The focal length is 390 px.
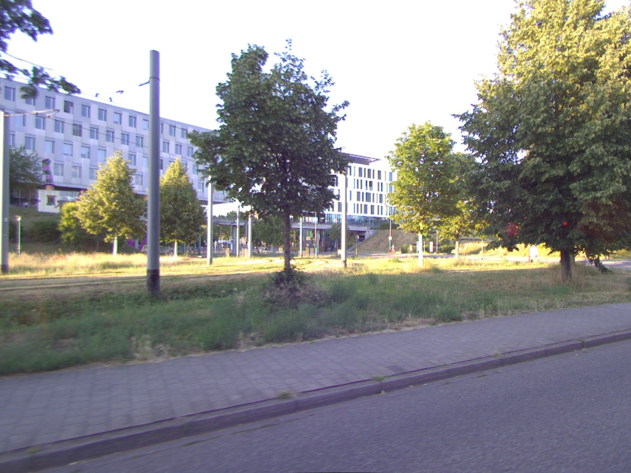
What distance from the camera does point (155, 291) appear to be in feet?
35.8

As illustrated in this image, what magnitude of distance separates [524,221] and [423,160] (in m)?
7.29

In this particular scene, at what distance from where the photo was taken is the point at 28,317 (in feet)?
27.4

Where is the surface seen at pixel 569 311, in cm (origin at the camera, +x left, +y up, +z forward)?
(-552, -157, 806)

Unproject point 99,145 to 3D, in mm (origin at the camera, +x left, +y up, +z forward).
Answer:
(41037, 16691, 77356)

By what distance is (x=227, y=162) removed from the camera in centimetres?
915

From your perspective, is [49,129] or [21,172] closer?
[21,172]

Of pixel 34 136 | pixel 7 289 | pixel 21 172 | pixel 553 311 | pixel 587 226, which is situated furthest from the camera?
pixel 34 136

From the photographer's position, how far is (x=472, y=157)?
50.9ft

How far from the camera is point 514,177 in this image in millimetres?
13134

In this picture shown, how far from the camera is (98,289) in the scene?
34.2 feet

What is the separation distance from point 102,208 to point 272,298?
32.2m

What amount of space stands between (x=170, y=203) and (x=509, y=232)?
34.9 meters

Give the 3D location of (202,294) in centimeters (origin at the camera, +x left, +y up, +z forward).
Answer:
(285, -141, 1011)

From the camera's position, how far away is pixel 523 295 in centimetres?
959

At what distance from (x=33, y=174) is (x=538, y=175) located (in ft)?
224

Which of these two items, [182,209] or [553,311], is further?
[182,209]

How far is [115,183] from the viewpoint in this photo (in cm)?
3685

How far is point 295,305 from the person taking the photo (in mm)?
8634

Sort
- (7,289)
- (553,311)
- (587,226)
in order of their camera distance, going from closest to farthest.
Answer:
(553,311), (7,289), (587,226)

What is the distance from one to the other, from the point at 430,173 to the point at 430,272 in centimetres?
728

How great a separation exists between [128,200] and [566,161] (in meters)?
36.2

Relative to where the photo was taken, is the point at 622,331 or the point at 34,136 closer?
the point at 622,331
